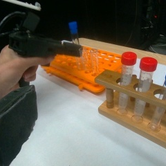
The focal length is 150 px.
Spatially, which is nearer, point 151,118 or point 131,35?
point 151,118

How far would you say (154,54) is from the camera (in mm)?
500

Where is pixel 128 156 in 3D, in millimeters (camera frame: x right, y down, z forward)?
(68, 110, 222)

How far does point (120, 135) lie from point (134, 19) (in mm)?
1459

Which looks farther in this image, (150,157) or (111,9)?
(111,9)

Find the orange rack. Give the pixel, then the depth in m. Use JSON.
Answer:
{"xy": [85, 69], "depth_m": 0.342}

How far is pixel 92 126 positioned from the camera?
0.912ft

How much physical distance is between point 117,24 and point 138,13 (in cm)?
22.2

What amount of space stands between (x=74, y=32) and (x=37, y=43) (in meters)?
0.083

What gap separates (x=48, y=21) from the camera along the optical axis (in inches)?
52.93

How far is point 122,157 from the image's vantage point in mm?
222

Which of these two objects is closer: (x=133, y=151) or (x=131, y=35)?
(x=133, y=151)

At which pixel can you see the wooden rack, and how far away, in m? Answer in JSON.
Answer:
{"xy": [154, 104], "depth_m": 0.191}

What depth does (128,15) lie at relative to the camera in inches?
55.90

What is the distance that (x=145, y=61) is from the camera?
0.591ft

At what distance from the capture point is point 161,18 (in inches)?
73.03

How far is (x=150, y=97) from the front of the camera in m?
0.194

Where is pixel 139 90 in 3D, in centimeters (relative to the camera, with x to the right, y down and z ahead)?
(8.0, 1.0, 20.9)
